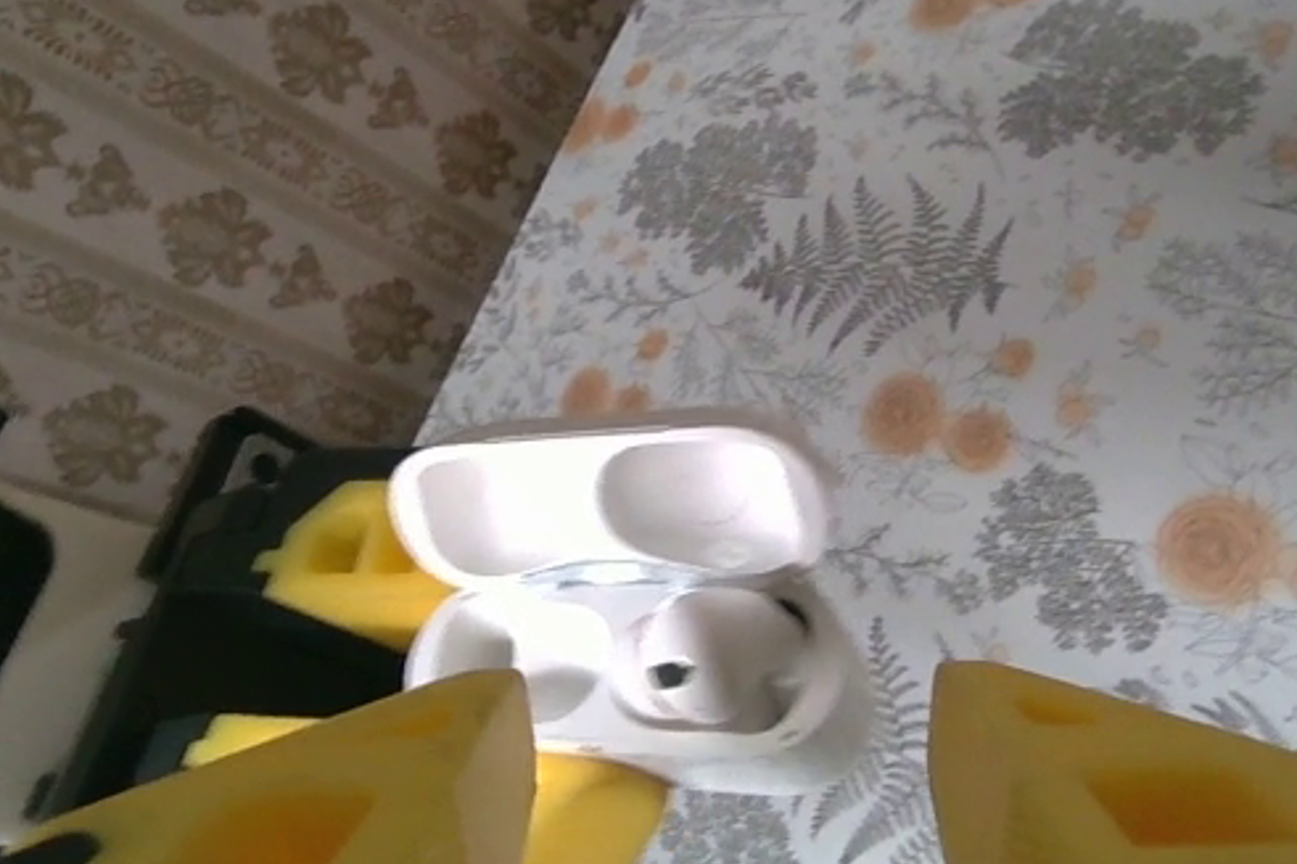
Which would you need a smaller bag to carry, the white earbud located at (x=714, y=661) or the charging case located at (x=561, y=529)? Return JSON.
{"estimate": "the white earbud"}
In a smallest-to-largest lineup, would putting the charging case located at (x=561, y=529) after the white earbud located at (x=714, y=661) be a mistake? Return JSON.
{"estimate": "no"}
